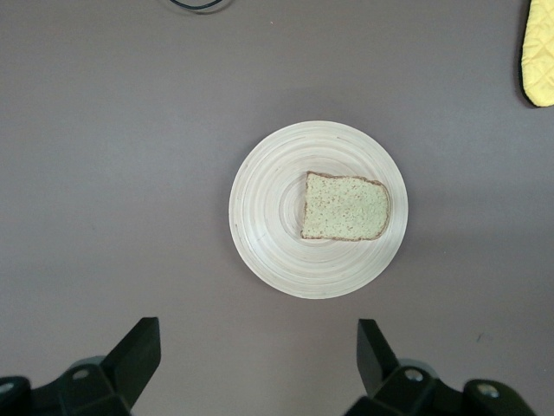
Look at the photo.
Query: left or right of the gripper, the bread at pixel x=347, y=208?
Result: Right
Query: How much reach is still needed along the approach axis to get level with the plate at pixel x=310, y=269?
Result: 428 mm
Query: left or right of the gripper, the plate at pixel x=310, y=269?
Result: Right
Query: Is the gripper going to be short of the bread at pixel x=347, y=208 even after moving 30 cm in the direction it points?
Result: Yes
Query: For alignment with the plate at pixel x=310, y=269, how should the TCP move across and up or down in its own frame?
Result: 64 mm to the right, 77 mm down
